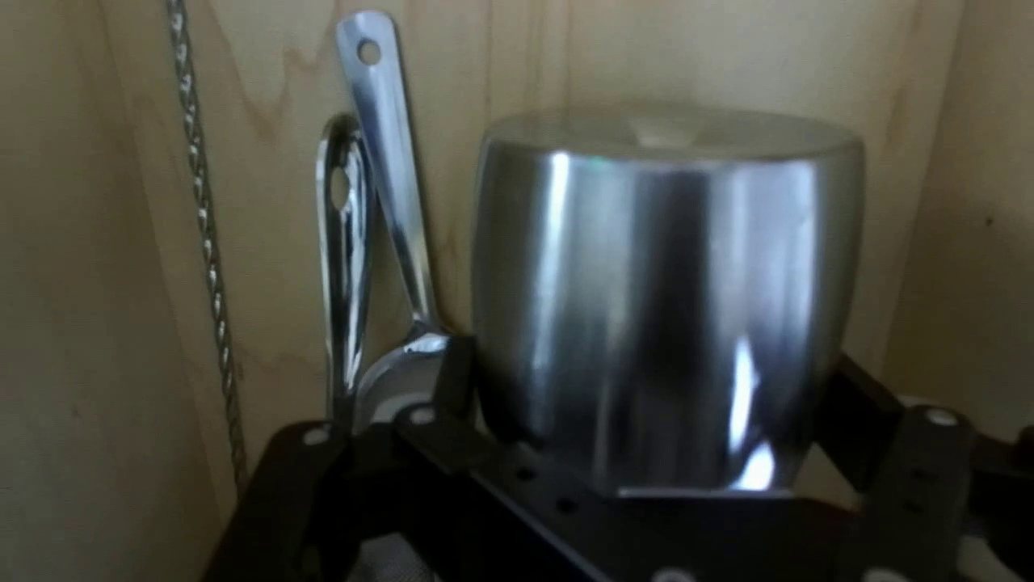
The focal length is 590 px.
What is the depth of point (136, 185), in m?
0.184
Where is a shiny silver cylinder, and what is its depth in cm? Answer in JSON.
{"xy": [669, 217], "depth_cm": 10.6}
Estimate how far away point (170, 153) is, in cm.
18.5
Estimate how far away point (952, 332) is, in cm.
16.2
